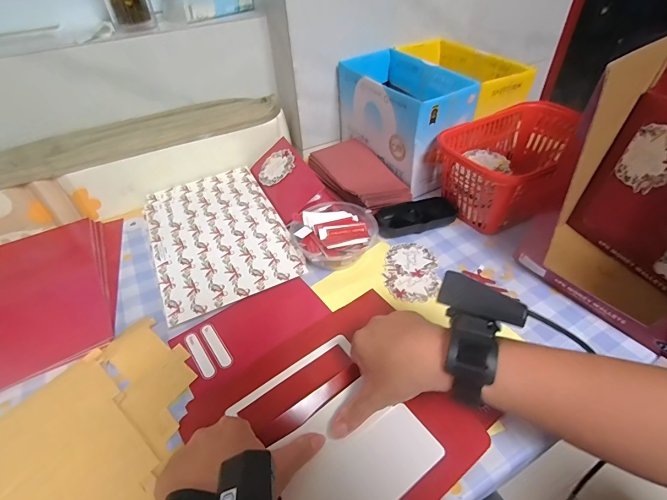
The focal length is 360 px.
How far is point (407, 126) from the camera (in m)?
0.561
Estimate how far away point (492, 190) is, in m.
0.491
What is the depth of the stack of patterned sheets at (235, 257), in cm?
52.8
